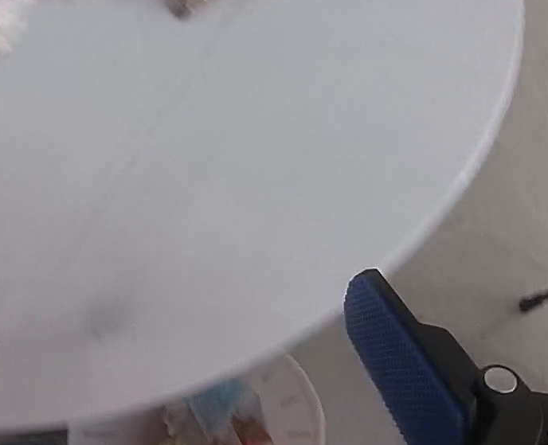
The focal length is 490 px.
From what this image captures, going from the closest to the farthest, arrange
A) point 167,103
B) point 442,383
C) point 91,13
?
1. point 442,383
2. point 167,103
3. point 91,13

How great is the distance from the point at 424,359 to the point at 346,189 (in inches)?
9.18

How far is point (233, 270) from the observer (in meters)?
0.291

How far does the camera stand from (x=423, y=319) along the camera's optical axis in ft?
3.466

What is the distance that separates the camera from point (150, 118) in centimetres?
33.1

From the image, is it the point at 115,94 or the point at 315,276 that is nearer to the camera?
the point at 315,276

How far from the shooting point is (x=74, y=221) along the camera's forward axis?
0.295 metres

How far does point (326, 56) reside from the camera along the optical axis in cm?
36.2

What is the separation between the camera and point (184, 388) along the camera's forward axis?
10.30 inches

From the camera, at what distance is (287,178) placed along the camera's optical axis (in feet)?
1.040

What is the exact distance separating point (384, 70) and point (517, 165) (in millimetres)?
1056

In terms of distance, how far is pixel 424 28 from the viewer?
380 millimetres

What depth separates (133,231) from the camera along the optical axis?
0.971 feet

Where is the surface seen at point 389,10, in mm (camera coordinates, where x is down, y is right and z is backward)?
(-173, 107, -387)

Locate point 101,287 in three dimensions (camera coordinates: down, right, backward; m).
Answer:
(0.041, -0.101, -0.280)

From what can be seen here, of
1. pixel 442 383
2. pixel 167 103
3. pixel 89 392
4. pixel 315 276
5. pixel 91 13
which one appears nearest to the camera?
pixel 442 383

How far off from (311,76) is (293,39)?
0.130 ft

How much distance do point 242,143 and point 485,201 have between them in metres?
1.028

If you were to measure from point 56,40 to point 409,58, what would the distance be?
11.42 inches

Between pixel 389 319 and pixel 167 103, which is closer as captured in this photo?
pixel 389 319

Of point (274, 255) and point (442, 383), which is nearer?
point (442, 383)

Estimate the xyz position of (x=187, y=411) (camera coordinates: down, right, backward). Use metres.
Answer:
(0.269, -0.107, -0.650)

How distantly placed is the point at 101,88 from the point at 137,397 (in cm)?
22.3
